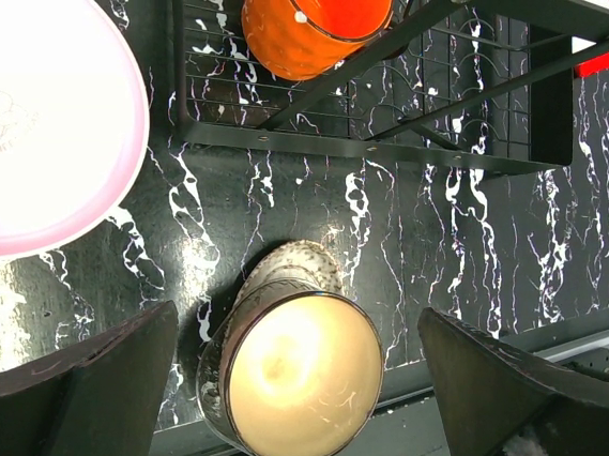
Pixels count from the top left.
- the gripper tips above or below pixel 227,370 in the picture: above
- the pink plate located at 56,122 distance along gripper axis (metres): 0.179
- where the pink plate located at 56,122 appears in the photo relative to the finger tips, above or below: above
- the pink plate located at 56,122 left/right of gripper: left
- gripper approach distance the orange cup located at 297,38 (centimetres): 22.0
